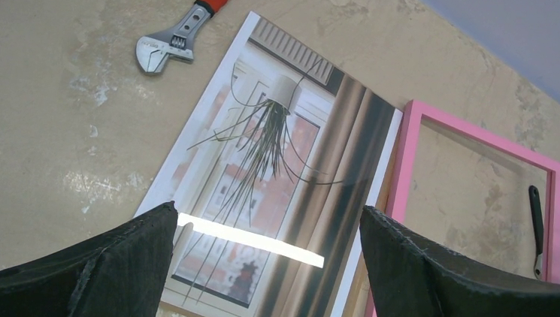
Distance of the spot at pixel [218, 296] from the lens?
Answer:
15.0 inches
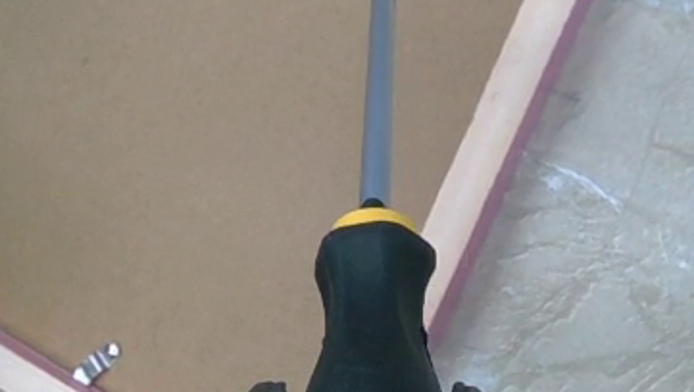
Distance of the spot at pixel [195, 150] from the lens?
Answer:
12.1 inches
